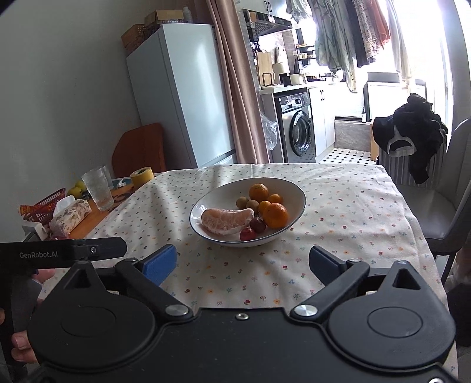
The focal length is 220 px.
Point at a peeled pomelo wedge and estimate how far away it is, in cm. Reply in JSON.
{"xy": [226, 219], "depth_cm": 36.2}
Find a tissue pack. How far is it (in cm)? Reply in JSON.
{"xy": [70, 216], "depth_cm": 50.1}
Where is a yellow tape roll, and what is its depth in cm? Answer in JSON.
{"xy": [142, 177], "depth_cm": 66.1}
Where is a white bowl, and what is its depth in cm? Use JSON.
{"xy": [291, 188], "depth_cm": 40.5}
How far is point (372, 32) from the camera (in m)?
1.238
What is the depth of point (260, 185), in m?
0.426
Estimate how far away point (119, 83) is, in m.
1.196
